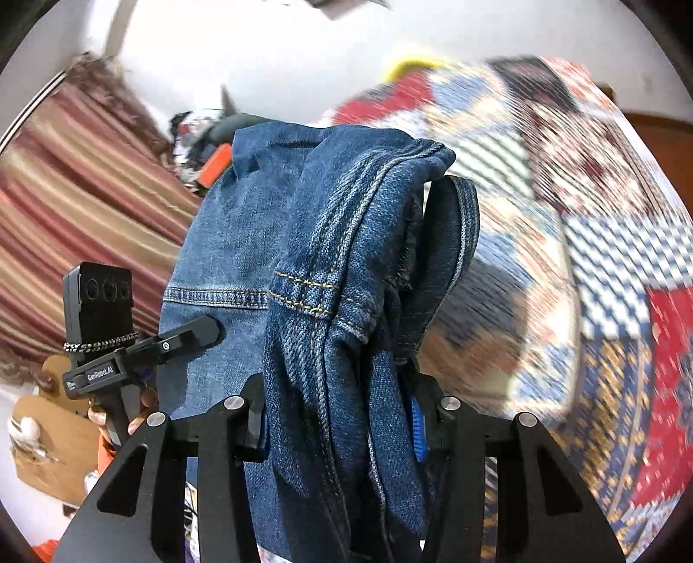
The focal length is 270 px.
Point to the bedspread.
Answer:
(607,260)

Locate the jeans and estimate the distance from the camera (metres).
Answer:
[328,243], 0.082 metres

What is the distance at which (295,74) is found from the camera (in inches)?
44.41

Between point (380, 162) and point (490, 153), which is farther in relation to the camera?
point (490, 153)

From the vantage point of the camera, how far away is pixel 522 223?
20.9cm

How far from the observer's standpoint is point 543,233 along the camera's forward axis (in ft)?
0.64

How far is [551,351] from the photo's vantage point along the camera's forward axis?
0.479ft

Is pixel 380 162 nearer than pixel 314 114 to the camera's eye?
Yes

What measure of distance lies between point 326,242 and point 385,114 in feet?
1.57

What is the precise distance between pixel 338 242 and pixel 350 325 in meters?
0.03

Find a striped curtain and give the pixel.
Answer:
(64,195)

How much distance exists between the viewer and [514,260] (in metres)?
0.19

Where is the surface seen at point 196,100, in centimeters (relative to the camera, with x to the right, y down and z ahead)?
(-106.0, -139.2, 141.8)

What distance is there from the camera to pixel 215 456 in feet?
0.17

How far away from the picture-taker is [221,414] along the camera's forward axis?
0.226ft

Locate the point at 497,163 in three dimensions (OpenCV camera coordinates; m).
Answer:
(0.189, -0.146, 0.252)

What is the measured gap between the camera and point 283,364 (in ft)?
0.26

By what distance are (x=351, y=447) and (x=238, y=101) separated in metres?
1.98

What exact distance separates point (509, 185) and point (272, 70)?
1542 millimetres

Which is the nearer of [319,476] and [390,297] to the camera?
[319,476]
